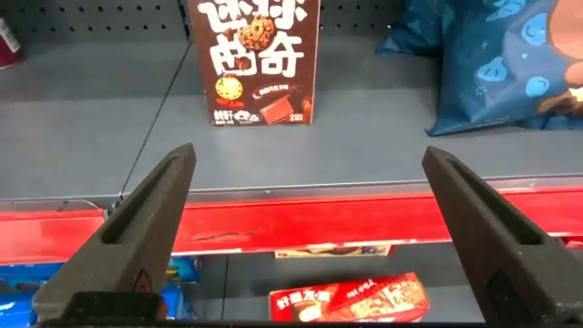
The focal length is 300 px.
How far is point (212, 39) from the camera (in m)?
0.210
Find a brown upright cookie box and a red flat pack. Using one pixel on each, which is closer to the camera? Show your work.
Brown upright cookie box: pixel (255, 55), depth ~ 22.1 cm
Red flat pack: pixel (346, 296), depth ~ 46.4 cm
Comparison: 22.1 < 46.4
Closer: brown upright cookie box
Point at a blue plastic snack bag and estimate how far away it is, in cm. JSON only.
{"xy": [510, 63], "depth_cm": 22.0}
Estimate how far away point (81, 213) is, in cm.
20.1
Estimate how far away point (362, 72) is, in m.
0.348
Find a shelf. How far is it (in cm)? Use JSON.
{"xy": [301, 223], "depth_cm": 21.0}
